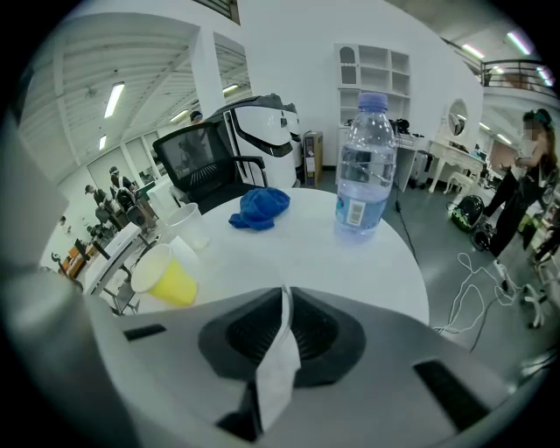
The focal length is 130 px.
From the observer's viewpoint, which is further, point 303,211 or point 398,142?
point 398,142

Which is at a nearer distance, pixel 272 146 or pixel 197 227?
pixel 197 227

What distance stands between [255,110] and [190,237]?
96.1cm

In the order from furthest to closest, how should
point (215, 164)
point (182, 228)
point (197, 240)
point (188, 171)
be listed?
point (215, 164) → point (188, 171) → point (197, 240) → point (182, 228)

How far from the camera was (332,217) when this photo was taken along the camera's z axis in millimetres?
246

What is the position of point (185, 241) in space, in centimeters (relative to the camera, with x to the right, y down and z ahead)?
(-18.6, 3.4, 20.8)

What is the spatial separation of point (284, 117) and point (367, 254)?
1216mm

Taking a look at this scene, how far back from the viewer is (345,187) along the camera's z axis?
0.486 ft

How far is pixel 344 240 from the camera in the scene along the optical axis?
200 millimetres

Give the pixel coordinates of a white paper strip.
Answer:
(273, 375)

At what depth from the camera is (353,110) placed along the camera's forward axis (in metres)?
1.277

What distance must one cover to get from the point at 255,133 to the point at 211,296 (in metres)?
1.017

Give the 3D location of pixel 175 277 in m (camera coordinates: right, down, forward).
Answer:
(-0.137, 0.068, 0.127)

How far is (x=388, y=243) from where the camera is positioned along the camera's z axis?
17.9cm

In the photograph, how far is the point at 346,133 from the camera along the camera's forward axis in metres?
1.244

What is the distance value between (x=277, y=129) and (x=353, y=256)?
106.1cm

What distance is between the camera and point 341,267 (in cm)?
16.7

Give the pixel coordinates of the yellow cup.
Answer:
(166, 278)

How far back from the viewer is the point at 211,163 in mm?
838
